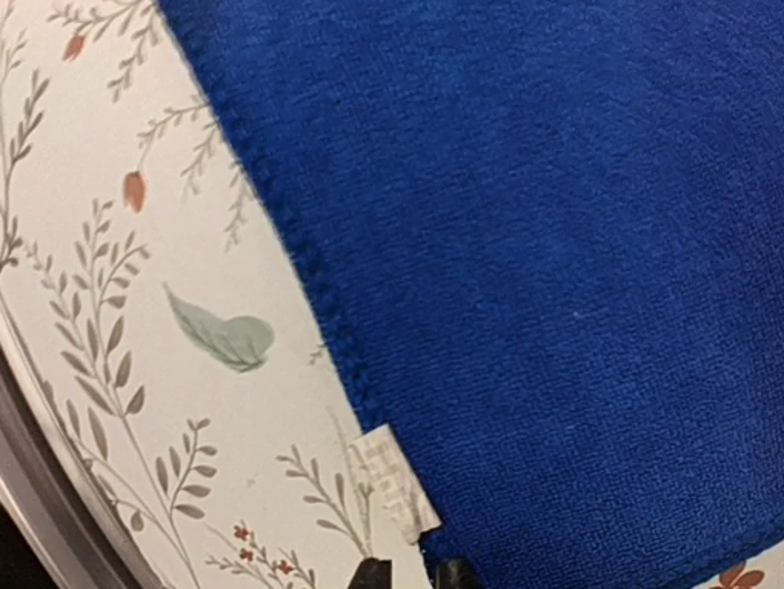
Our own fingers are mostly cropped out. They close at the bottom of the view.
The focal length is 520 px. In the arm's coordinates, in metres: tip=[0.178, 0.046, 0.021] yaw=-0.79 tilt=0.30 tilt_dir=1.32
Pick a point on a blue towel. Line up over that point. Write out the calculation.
Blue towel: pixel (577, 185)
Where the gripper would land: (421, 543)
Offset right in the image ≈ 0.029 m
Offset up in the image ≈ 0.073 m
Image right, in the arm's axes = (cos(yaw), sin(yaw)) = (cos(-0.79), sin(-0.79)) = (0.704, -0.710)
Image up, in the arm's axes = (-sin(yaw), cos(yaw)) = (0.710, 0.704)
Move = offset right · image right + offset up · image up = 0.029 · (0.704, -0.710) + 0.073 · (0.710, 0.704) = (0.072, 0.031) m
New position = tip + move = (0.178, 0.046) + (0.072, 0.031) = (0.250, 0.077) m
Distance to move = √(0.072² + 0.031²) = 0.078 m
Lined up already (within 0.02 m)? 0.078 ≥ 0.02, so no
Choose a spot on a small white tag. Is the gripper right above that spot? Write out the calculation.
Small white tag: pixel (392, 477)
Where the gripper would land: (421, 543)
Offset right in the image ≈ -0.006 m
Offset up in the image ≈ 0.016 m
Image right, in the arm's axes = (cos(yaw), sin(yaw)) = (cos(-0.79), sin(-0.79)) = (0.704, -0.710)
Image up, in the arm's axes = (-sin(yaw), cos(yaw)) = (0.710, 0.704)
Move = offset right · image right + offset up · image up = -0.006 · (0.704, -0.710) + 0.016 · (0.710, 0.704) = (0.007, 0.016) m
New position = tip + move = (0.178, 0.046) + (0.007, 0.016) = (0.185, 0.062) m
Distance to move = √(0.007² + 0.016²) = 0.017 m
Lined up (within 0.02 m)? 0.017 < 0.02, so yes
